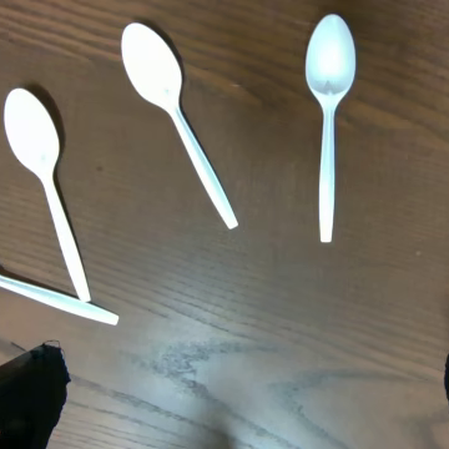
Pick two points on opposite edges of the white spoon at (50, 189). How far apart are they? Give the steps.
Real size ≈ 17.0 cm
Edge pixels: (16, 88), (87, 300)
Size in pixels = √((87 - 16)² + (300 - 88)²) = 224 px
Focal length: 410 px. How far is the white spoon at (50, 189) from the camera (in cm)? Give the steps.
Depth = focal length × real size / size in pixels = 410 × 17.0 / 224 = 31.1 cm
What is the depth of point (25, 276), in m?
0.32
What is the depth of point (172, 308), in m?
0.32
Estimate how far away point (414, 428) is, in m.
0.32
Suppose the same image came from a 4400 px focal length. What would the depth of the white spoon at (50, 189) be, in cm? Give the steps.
Depth = focal length × real size / size in pixels = 4400 × 17.0 / 224 = 333.9 cm
